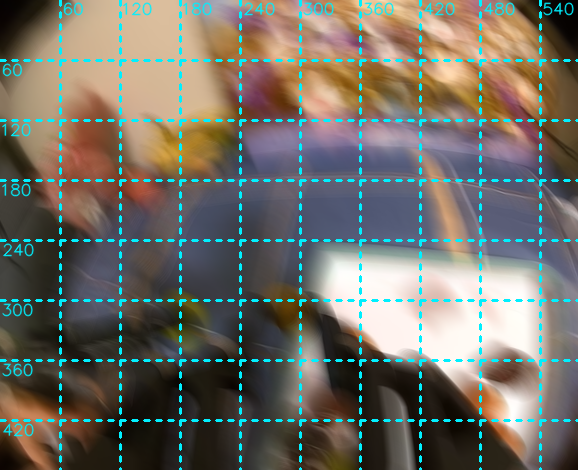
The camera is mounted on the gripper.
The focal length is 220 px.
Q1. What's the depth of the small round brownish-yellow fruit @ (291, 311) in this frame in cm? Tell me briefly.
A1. It's about 12.2 centimeters away.

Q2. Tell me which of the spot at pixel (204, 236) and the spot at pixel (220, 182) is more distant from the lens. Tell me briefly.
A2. The spot at pixel (220, 182) is more distant.

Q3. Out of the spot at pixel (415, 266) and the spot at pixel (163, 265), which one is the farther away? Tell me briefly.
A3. The spot at pixel (163, 265) sits farther back.

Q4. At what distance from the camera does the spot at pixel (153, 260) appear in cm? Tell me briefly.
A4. Looks like 31.3 centimeters.

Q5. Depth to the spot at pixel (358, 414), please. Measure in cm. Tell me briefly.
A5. The depth is 5.0 centimeters.

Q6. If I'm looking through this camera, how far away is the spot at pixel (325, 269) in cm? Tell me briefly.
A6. Around 20.4 centimeters.

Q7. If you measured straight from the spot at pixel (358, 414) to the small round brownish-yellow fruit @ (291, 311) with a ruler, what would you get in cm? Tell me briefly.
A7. About 7.6 centimeters apart.

